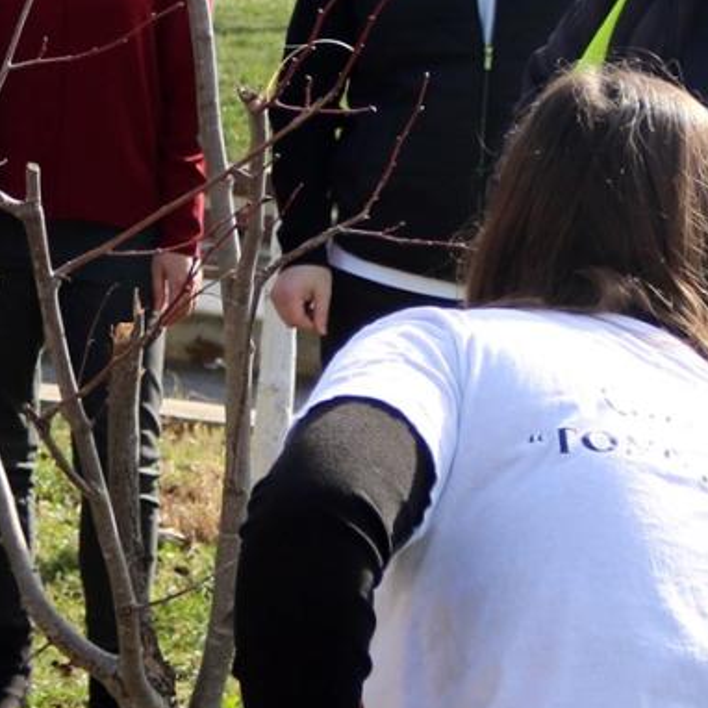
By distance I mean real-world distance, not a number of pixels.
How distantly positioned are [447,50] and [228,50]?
8.51 meters

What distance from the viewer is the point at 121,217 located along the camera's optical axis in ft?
15.6

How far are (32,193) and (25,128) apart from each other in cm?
212

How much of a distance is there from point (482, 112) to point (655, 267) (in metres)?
2.36

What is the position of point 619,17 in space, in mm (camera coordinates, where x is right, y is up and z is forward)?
(423, 535, 3850)

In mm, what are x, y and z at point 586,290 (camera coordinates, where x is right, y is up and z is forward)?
(214, 59, 2230)

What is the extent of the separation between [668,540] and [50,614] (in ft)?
3.50

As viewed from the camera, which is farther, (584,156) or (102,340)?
(102,340)

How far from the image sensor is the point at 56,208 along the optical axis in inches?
186

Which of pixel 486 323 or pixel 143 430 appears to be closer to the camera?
pixel 486 323

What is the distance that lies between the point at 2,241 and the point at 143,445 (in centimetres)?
49

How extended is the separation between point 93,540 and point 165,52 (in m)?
0.99

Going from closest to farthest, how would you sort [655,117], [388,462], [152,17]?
[388,462] → [655,117] → [152,17]

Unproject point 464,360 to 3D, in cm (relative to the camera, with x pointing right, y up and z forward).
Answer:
(9, -1, 204)

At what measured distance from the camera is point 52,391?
668cm

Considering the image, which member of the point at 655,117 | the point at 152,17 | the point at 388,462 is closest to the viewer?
the point at 388,462

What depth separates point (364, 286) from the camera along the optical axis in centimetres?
464

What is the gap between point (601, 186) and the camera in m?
2.24

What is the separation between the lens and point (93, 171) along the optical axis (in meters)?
4.73

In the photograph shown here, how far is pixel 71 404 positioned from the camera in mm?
2745

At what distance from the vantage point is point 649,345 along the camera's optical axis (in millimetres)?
2170

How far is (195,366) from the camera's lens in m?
8.27

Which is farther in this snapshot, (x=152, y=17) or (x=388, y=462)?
(x=152, y=17)
